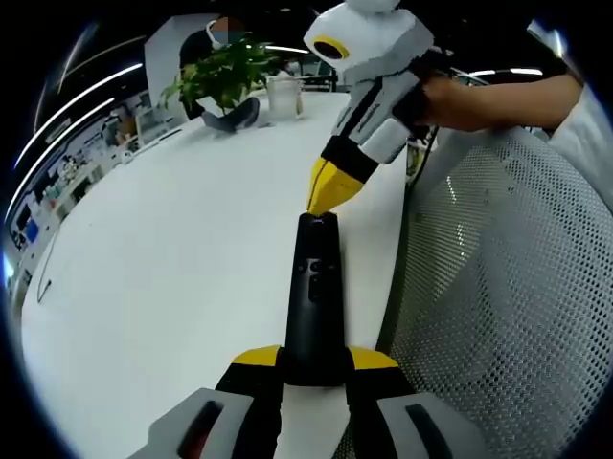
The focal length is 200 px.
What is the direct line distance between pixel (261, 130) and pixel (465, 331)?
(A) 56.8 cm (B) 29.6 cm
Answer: A
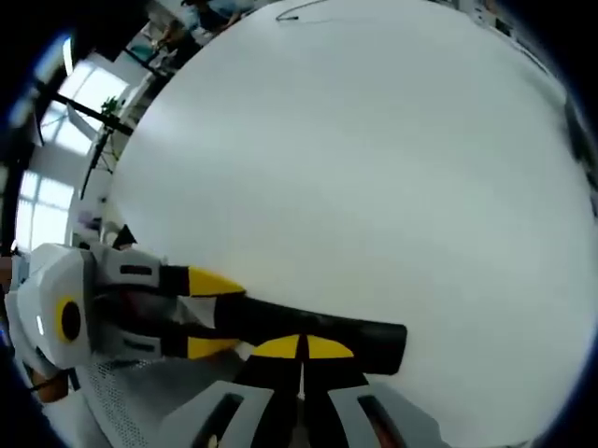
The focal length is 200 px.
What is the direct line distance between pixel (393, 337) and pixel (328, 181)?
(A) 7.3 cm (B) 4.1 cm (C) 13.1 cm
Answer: C
